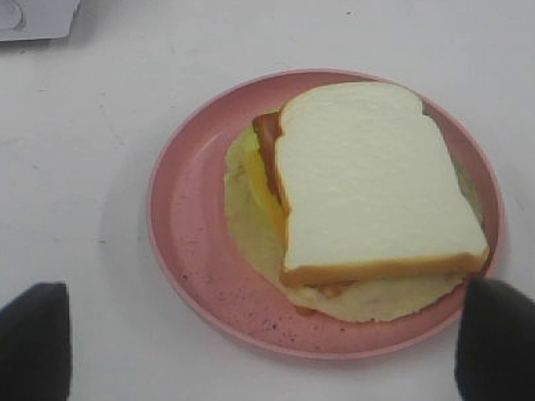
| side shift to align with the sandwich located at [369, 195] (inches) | right by 2.5 |
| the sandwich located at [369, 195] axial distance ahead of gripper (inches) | 9.3 |
